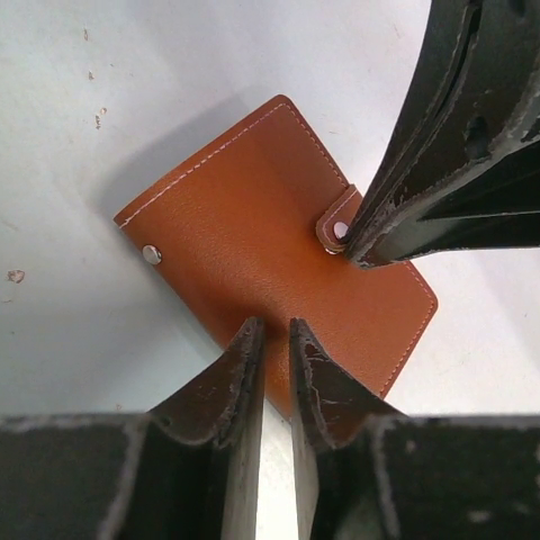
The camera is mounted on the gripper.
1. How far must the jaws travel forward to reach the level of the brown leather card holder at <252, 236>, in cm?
~2.7 centimetres
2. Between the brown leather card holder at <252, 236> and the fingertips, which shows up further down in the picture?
the fingertips
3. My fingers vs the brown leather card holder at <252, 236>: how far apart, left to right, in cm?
0.8 centimetres to the left
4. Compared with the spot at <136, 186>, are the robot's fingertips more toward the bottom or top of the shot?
bottom
